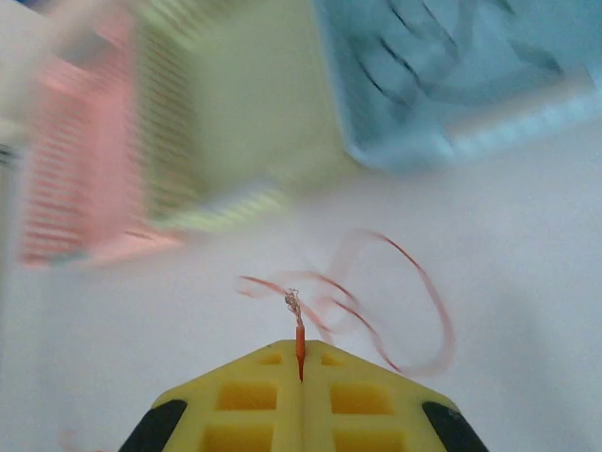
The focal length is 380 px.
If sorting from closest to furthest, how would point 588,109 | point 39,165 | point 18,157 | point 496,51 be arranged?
1. point 588,109
2. point 496,51
3. point 39,165
4. point 18,157

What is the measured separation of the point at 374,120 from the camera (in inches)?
13.70

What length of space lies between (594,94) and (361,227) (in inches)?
7.44

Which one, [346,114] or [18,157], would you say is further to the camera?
[18,157]

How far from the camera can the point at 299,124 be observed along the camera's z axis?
0.392m

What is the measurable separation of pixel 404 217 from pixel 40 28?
0.546 metres

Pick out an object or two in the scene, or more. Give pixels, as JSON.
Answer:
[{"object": "orange cable", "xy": [300, 340]}]

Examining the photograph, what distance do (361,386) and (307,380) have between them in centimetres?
1.0

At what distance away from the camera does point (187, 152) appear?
0.439 metres

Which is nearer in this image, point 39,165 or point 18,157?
point 39,165

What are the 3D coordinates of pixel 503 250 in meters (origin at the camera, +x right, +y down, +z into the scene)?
(0.154, 0.018, 0.284)

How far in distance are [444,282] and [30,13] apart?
59.4 centimetres

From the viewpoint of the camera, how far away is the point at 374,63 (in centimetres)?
36.3

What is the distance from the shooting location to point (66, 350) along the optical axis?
52.2 cm

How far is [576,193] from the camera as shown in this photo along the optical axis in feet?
0.880

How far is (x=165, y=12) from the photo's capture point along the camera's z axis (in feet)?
1.480

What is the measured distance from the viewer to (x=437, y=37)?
336mm

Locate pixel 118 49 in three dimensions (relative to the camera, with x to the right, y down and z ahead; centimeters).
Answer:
(-24.4, -23.6, 49.4)
